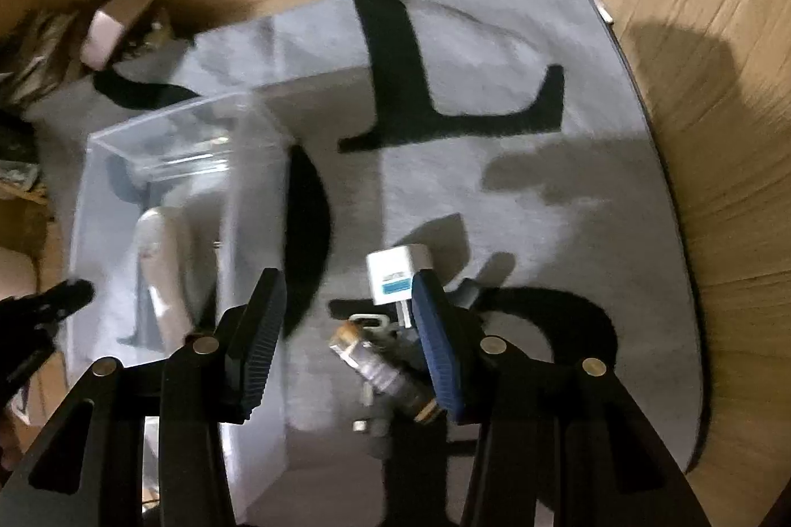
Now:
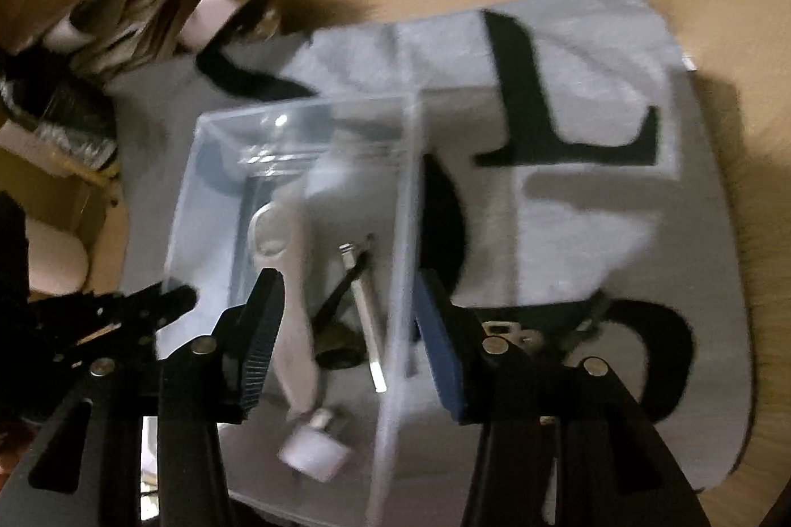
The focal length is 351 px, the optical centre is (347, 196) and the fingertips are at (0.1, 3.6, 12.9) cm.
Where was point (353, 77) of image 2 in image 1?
[232, 75]
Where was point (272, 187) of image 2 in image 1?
[164, 191]
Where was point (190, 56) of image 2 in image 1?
[89, 77]
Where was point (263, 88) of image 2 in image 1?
[155, 96]
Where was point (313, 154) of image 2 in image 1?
[197, 156]
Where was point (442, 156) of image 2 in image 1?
[308, 145]
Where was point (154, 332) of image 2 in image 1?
[58, 331]
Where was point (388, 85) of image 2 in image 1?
[265, 78]
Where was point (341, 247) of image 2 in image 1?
[213, 245]
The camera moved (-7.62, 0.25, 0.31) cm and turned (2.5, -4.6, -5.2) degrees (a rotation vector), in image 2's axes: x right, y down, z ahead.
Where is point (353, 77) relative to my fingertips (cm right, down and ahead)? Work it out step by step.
In image 1: (232, 75)
Lens distortion: too large to triangulate
Depth by eye: about 30.2 cm
Right of the camera: about 0.5 cm
Down from the camera: about -10.7 cm
Offset = (right, down, depth) - fingertips = (0.5, -10.7, 30.2) - (0.1, 3.6, 12.9) = (0.4, -14.3, 17.3) cm
Is that point where the fingertips would close? no
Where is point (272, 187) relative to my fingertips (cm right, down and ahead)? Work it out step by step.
In image 1: (164, 191)
Lens distortion: too large to triangulate
Depth by eye: about 29.5 cm
Right of the camera: about -6.5 cm
Down from the camera: about -0.8 cm
Offset = (right, down, depth) - fingertips = (-6.5, -0.8, 29.5) - (0.1, 3.6, 12.9) = (-6.6, -4.4, 16.6) cm
Is that point where the fingertips would close? no
